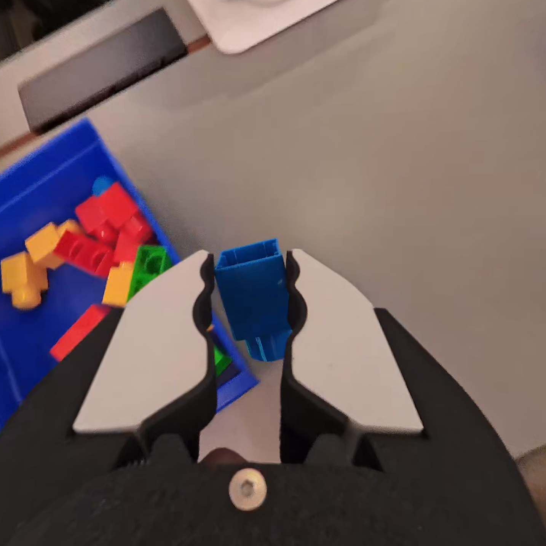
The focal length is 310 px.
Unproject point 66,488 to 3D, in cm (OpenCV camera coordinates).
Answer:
(-3.6, 3.7, 5.0)

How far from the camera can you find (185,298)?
9.5 cm

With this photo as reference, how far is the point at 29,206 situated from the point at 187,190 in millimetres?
169

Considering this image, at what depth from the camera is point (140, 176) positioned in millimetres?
384

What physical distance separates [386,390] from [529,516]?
0.028 meters

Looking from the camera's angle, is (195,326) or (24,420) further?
(195,326)

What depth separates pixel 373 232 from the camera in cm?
33.4

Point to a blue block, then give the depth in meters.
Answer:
(253, 296), 0.141 meters

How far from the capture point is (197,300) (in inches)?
3.73

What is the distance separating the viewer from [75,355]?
74 mm

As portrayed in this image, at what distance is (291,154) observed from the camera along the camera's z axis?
14.56 inches

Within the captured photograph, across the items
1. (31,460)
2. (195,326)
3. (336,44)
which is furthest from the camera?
(336,44)

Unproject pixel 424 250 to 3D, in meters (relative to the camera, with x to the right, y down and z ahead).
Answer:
(0.152, -0.022, 0.324)

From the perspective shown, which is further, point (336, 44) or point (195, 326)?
point (336, 44)

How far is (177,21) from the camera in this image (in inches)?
17.57

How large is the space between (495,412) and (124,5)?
71.0 centimetres

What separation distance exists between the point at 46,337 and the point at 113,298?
0.113m

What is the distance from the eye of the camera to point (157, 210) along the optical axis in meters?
0.369
